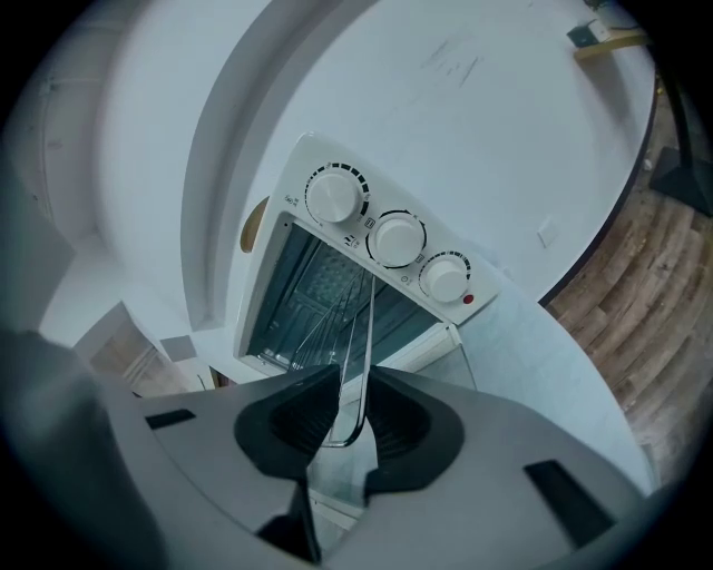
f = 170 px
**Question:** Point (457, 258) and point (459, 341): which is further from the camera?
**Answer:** point (459, 341)

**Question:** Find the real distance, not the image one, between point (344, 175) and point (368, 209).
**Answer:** 1.2 inches

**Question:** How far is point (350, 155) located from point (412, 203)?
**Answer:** 2.2 inches

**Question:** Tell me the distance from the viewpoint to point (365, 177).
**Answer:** 4.1 inches

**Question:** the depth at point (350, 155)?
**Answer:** 3.9 inches

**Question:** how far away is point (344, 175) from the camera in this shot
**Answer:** 4.1 inches

